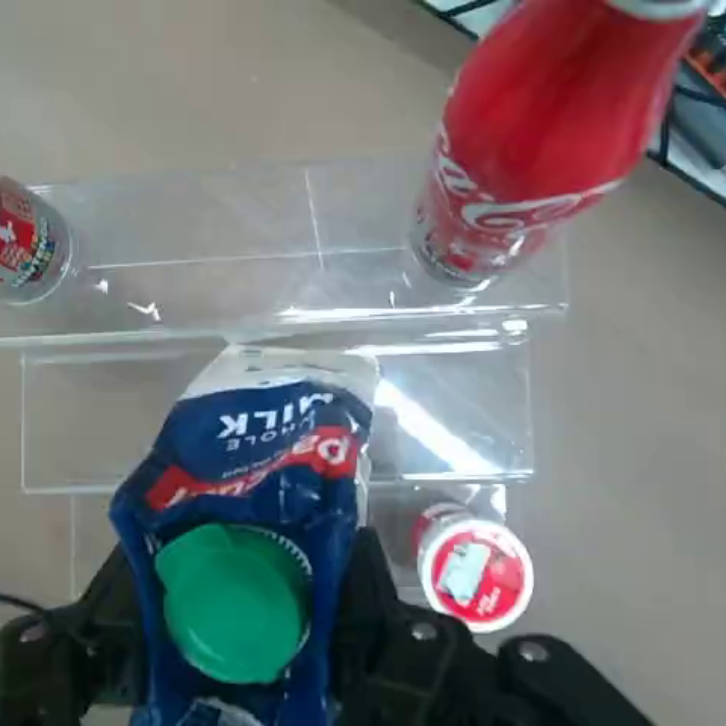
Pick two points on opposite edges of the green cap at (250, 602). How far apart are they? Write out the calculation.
Physical size: about 2.5 cm
Endpoints: (163, 607), (306, 599)
Apparent size = sqrt((306 - 163)^2 + (607 - 599)^2) = 143 px
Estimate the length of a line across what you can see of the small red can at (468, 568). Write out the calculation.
Physical size: about 5.9 cm
Endpoints: (417, 546), (532, 596)
Apparent size = sqrt((532 - 417)^2 + (596 - 546)^2) = 125 px
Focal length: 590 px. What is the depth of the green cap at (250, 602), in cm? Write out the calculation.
Depth = focal length * physical size / apparent size = 590 * 2.5 / 143 = 10.3 cm
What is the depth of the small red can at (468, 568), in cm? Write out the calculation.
Depth = focal length * physical size / apparent size = 590 * 5.9 / 125 = 27.8 cm
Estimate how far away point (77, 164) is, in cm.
43.6
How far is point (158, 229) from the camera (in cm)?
27.1
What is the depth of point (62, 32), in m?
0.441
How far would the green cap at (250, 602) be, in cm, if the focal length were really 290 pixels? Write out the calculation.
Depth = focal length * physical size / apparent size = 290 * 2.5 / 143 = 5.1 cm
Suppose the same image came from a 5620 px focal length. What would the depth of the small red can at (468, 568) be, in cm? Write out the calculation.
Depth = focal length * physical size / apparent size = 5620 * 5.9 / 125 = 265.3 cm
